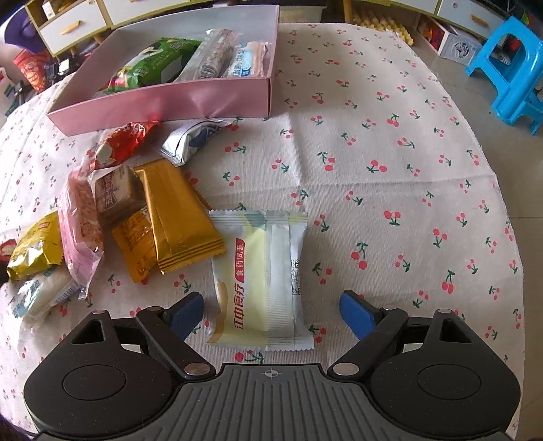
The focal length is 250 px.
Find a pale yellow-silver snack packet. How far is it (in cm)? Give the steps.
Pixel: (257, 281)
Opposite edges: (214, 279), (299, 281)
Size in the image = sqrt((299 - 214)^2 + (281 - 279)^2) = 85 px
Actual size ≈ 5.0 cm
Depth = focal length * actual size / size in the image = 250 * 5.0 / 85 = 14.7 cm
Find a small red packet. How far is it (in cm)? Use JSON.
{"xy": [117, 147], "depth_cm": 17.4}
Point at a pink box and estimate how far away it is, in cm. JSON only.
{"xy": [76, 114], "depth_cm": 18.2}
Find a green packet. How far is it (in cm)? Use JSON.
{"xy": [161, 61], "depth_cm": 19.1}
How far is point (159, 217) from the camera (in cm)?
14.9
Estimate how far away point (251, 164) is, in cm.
19.1
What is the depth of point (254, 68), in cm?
20.0
